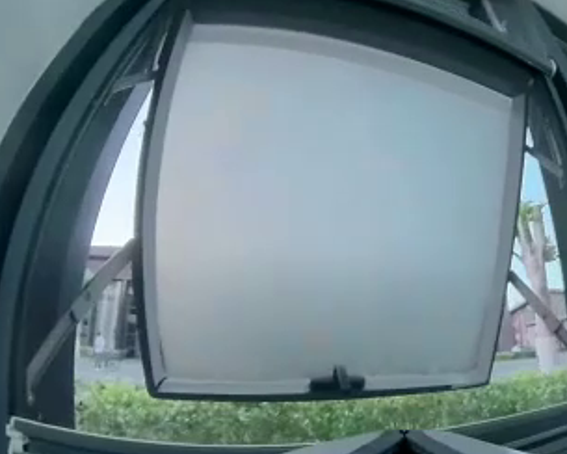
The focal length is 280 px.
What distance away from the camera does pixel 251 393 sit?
545 mm

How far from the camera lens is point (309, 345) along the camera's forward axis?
0.565m

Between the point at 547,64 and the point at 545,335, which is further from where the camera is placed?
the point at 547,64

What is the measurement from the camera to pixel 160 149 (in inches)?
22.95

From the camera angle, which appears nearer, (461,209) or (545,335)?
(545,335)

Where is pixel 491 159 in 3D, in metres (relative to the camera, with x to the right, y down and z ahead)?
(0.473, -0.191, 0.555)

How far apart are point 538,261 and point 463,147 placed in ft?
1.039

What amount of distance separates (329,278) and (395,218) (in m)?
0.186

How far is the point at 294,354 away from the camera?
0.565 meters

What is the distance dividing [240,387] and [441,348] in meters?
0.475

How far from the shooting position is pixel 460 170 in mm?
559

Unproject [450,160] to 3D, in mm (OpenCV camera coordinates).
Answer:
(357, -166, 561)

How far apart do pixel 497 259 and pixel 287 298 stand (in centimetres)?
50.6

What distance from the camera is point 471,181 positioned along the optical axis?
0.557 meters

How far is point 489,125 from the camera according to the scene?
557mm

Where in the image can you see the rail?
(170, 447)

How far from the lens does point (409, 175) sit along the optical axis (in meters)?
0.565
